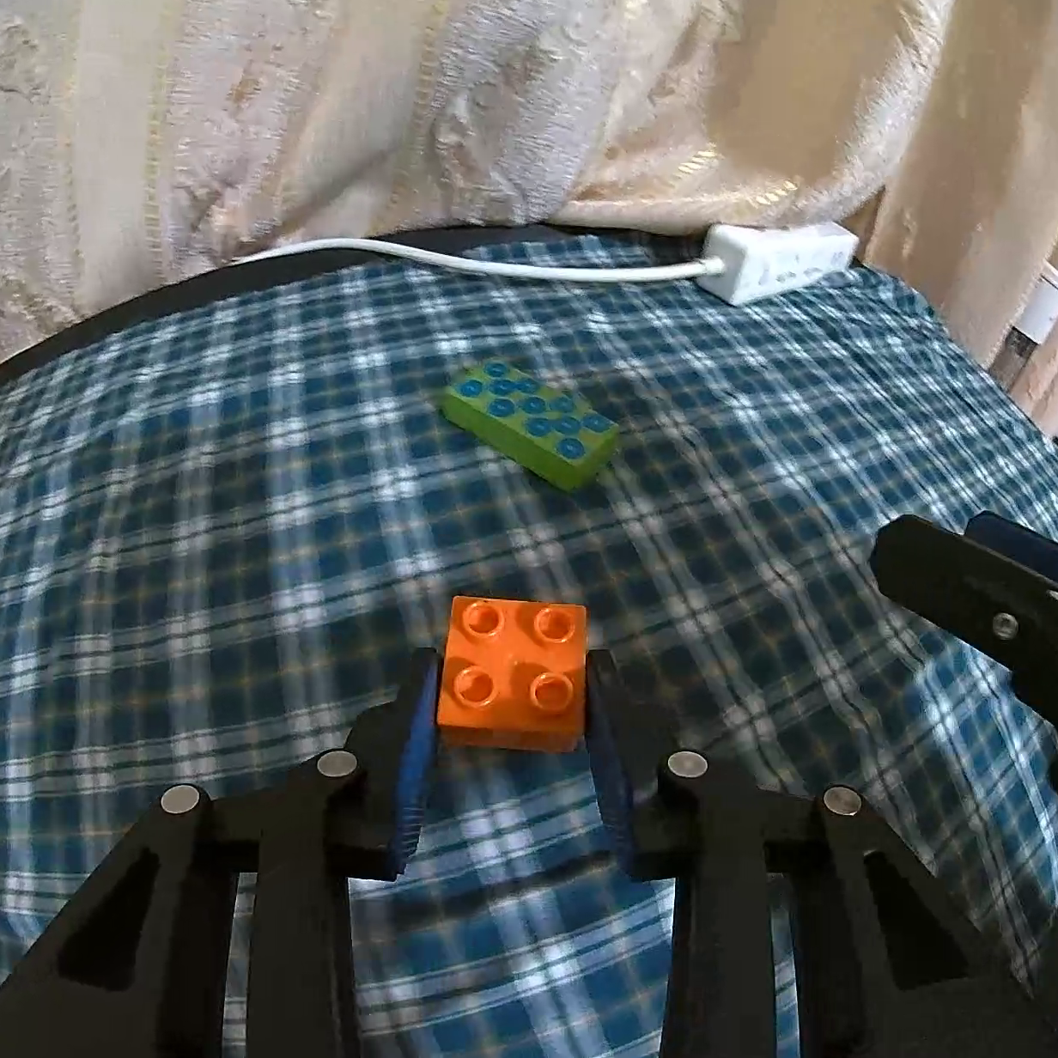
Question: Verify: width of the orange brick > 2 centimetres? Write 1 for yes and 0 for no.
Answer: 1

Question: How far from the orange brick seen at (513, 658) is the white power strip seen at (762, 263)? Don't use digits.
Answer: twenty-eight centimetres

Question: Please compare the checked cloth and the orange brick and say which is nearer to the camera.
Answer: the orange brick

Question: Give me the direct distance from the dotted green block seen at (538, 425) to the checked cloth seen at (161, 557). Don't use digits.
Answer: fourteen centimetres

